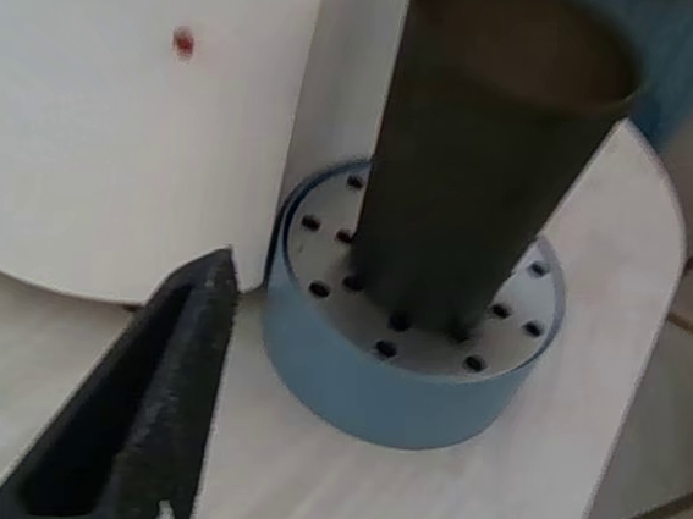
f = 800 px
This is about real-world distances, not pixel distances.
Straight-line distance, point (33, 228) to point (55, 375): 6 cm.
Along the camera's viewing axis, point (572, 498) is 32 cm out.
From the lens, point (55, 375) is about 31 cm away.
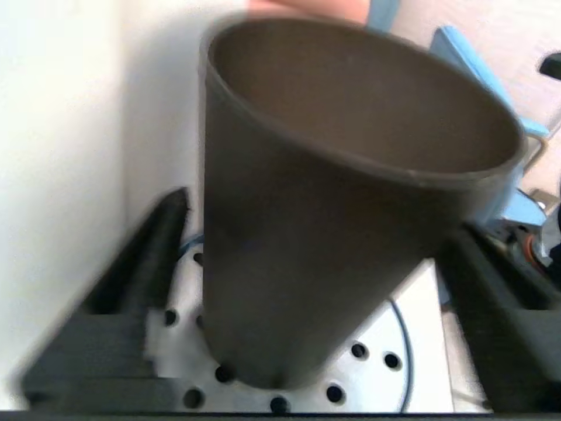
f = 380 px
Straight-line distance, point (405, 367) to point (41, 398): 14 cm.
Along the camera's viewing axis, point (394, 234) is 8 cm out.
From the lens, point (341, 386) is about 15 cm away.
